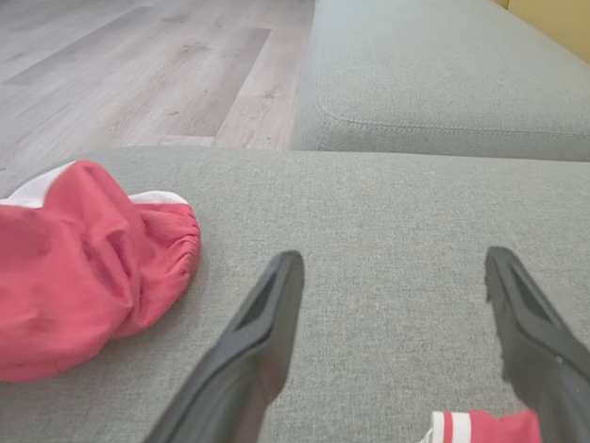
(1) For this image, is point [358, 301] less than 100 mm away from the camera? (yes/no)
Solution: no
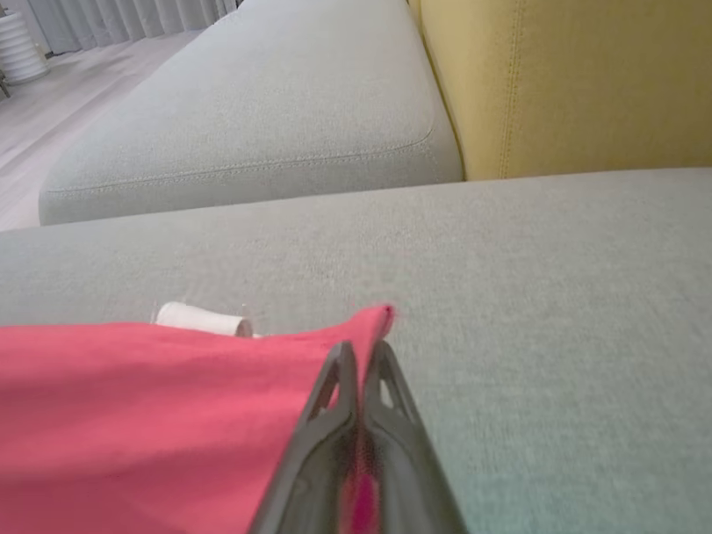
(2) For this image, is point [397, 158] less than 700 mm away from the camera? (yes/no)
Solution: yes
